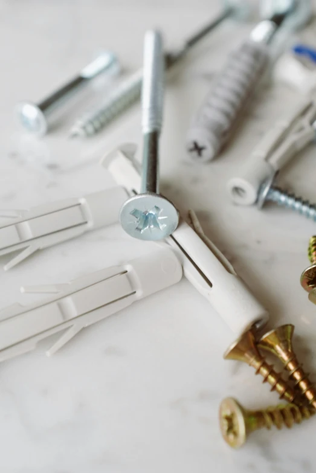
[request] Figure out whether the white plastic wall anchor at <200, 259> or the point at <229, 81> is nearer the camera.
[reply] For the point at <229, 81> versus the white plastic wall anchor at <200, 259>, closer to the camera is the white plastic wall anchor at <200, 259>.
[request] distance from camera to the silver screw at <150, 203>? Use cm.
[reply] The silver screw at <150, 203> lies at roughly 11.7 centimeters from the camera.
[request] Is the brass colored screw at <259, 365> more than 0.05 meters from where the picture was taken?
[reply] Yes
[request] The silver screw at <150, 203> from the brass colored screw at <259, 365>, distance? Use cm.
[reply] As the crow flies, the silver screw at <150, 203> to the brass colored screw at <259, 365> is 3.2 centimeters.
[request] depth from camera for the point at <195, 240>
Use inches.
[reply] From the lens, the point at <195, 240> is about 4.8 inches away.
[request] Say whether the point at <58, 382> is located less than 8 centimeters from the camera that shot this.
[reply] No
